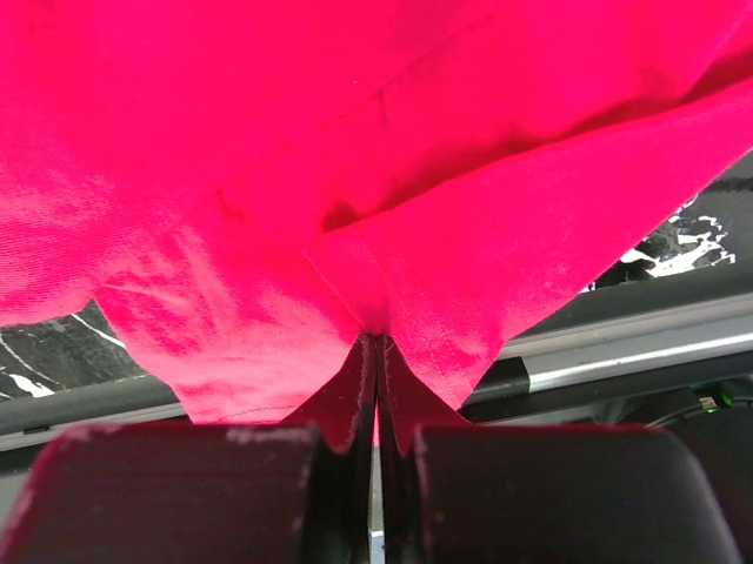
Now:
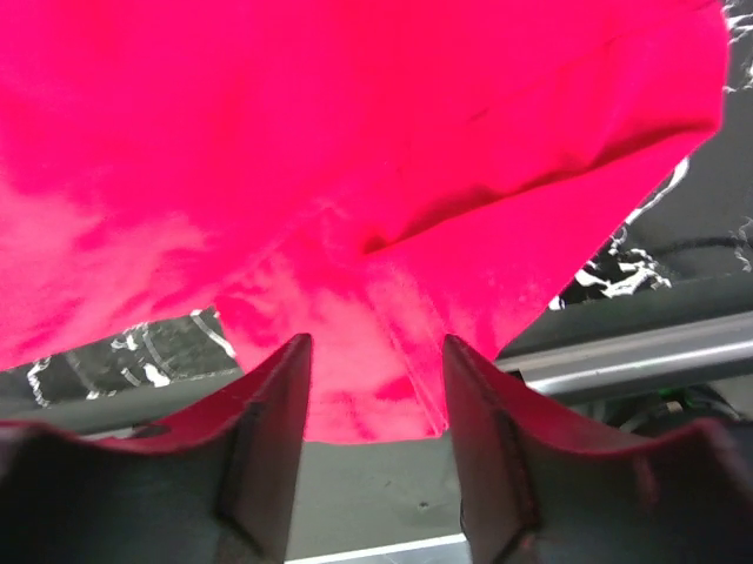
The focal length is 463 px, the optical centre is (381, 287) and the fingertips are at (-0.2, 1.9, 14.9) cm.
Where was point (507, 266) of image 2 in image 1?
[533, 243]
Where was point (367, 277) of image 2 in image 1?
[329, 263]
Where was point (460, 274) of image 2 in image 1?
[466, 254]
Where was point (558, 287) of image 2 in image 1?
[597, 270]
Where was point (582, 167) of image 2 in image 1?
[674, 97]
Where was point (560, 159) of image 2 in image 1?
[641, 82]
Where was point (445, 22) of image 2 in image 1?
out of view
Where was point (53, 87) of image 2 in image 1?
out of view
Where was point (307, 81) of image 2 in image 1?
out of view
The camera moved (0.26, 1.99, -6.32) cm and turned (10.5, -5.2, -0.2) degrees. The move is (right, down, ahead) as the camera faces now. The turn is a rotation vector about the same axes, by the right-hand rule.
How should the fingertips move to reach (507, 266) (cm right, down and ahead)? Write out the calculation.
Match in image 1: (533, 243)
Lens distortion: small
With the camera's turn undone = (533, 243) rotated by (-10.5, 5.2, 0.2) degrees = (581, 329)
Disparity in x = 581 − 507 = 74 px
Pixels from centre = 581 − 381 = 200 px
Depth = (focal length × move right − pixels from centre × move ahead) / disparity = (463 × 0.26 − 200 × (-6.32)) / 74 = (120.38 − (-1264)) / 74 = 1384.38 / 74 = 18.7 cm
Right of the camera = (x − centre x) × depth / focal length = (507 − 381) × 18.7 / 463 = 5.1 cm
Down from the camera = (y − centre y) × depth / focal length = (266 − 287) × 18.7 / 463 = -0.8 cm
Offset = (right, down, depth) − fingertips = (5.1, -0.8, 18.7) − (-0.2, 1.9, 14.9) = (5.3, -2.7, 3.8) cm
Between the fingers? no
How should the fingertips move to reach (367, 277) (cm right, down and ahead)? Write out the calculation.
Match in image 1: (329, 263)
Lens distortion: small
With the camera's turn undone = (329, 263) rotated by (-10.5, 5.2, 0.2) degrees = (371, 348)
Disparity in y = 348 − 277 = 71 px
Pixels from centre = 348 − 287 = 61 px
Depth = (focal length × move down − pixels from centre × move ahead) / disparity = (463 × 1.99 − 61 × (-6.32)) / 71 = (921.37 − (-385.52)) / 71 = 1306.89 / 71 = 18.4 cm
Right of the camera = (x − centre x) × depth / focal length = (367 − 381) × 18.4 / 463 = -0.6 cm
Down from the camera = (y − centre y) × depth / focal length = (277 − 287) × 18.4 / 463 = -0.4 cm
Offset = (right, down, depth) − fingertips = (-0.6, -0.4, 18.4) − (-0.2, 1.9, 14.9) = (-0.4, -2.3, 3.5) cm
Between the fingers? no
